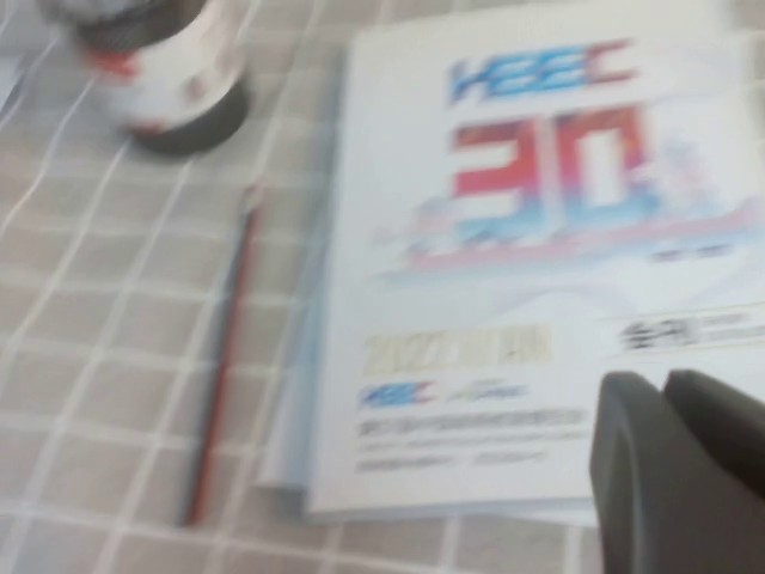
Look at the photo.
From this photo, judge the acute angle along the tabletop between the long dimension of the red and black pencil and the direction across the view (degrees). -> 87
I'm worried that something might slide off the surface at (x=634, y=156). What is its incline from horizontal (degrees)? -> 1
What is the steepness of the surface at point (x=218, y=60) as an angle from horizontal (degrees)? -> 87
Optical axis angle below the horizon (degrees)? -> 56
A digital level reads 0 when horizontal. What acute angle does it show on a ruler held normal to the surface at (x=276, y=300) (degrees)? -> 90
